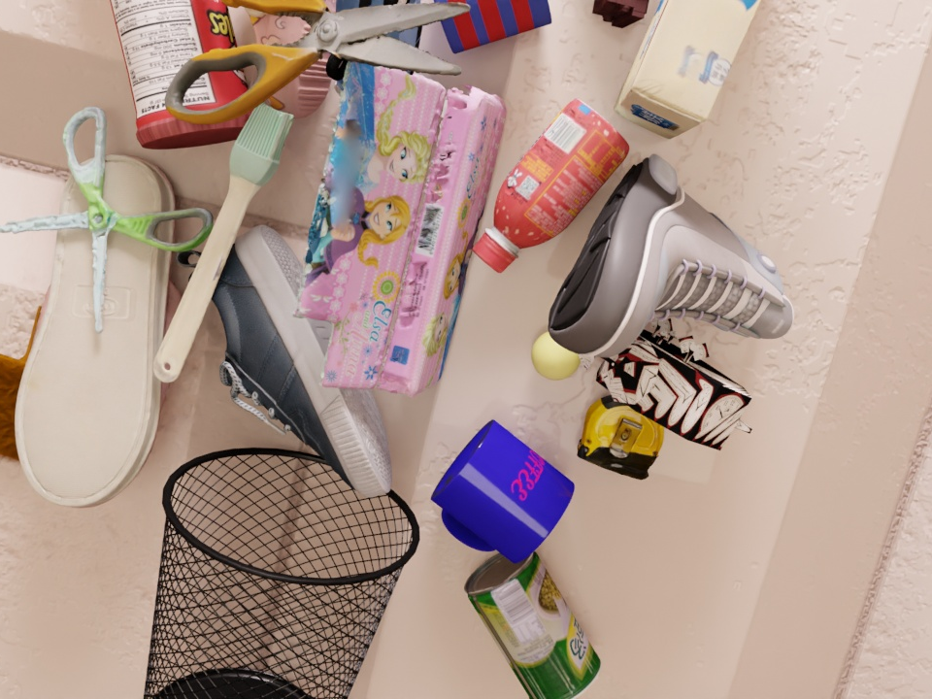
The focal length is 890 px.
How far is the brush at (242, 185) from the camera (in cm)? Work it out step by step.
Opposite edges: (276, 109), (154, 373)
True size across the view ≈ 21.0 cm
Size in pixels = sqrt((276 - 154)^2 + (373 - 109)^2) = 291 px
Depth = focal length * true size / size in pixels = 890 * 21.0 / 291 = 64.2 cm
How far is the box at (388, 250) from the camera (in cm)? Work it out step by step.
Opposite edges: (424, 76), (354, 388)
True size across the view ≈ 22.9 cm
Size in pixels = sqrt((424 - 354)^2 + (388 - 76)^2) = 320 px
Depth = focal length * true size / size in pixels = 890 * 22.9 / 320 = 63.7 cm
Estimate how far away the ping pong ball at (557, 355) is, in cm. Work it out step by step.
Opposite edges: (533, 343), (574, 373)
True size across the view ≈ 4.0 cm
Size in pixels = sqrt((574 - 533)^2 + (373 - 343)^2) = 51 px
Depth = focal length * true size / size in pixels = 890 * 4.0 / 51 = 69.8 cm
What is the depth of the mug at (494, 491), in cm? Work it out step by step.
Opposite edges: (455, 458), (550, 533)
True size across the view ≈ 9.7 cm
Size in pixels = sqrt((550 - 455)^2 + (533 - 458)^2) = 121 px
Depth = focal length * true size / size in pixels = 890 * 9.7 / 121 = 71.3 cm
